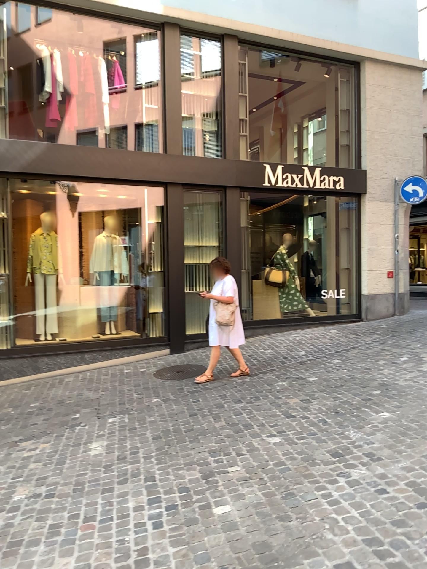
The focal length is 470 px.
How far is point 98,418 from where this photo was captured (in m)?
4.91

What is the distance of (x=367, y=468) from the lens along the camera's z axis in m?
3.11

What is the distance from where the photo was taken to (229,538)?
252 cm

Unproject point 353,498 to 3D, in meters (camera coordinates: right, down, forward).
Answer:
(0.81, 1.26, 2.77)

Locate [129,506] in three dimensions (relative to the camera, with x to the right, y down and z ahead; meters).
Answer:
(-0.54, 1.41, 2.98)

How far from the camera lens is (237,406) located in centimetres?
475

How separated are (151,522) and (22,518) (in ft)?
2.93

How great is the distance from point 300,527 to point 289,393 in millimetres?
2477

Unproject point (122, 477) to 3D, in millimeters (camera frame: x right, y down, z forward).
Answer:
(-667, 1414, 3434)

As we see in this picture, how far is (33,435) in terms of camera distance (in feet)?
15.0

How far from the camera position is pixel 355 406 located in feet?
14.2

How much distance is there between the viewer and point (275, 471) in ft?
10.7

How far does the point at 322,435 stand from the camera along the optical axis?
12.4 feet

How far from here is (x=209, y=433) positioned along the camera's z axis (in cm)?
414
